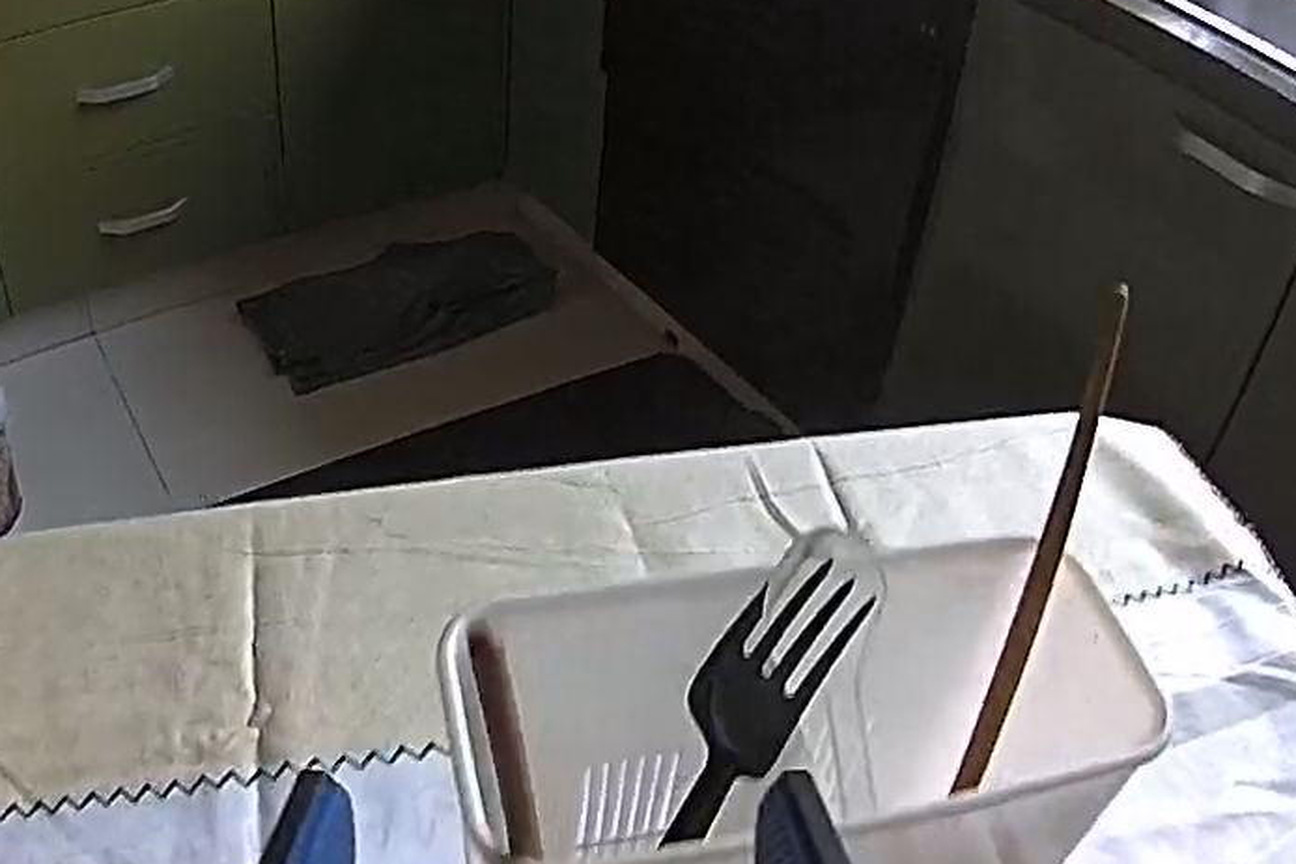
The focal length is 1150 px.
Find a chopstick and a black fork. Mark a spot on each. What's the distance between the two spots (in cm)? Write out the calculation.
Chopstick: pixel (1022, 652), depth ≈ 24.6 cm
Black fork: pixel (762, 678), depth ≈ 23.7 cm
Offset in the image plane ≈ 6.3 cm
Depth offset = 24.6 − 23.7 = 0.9 cm
Distance = √(offset in the image plane² + depth offset²) = √(6.3² + 0.9²) = 6.4 cm
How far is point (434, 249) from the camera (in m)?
1.899
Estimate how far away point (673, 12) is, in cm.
138.3
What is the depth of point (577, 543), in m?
0.462
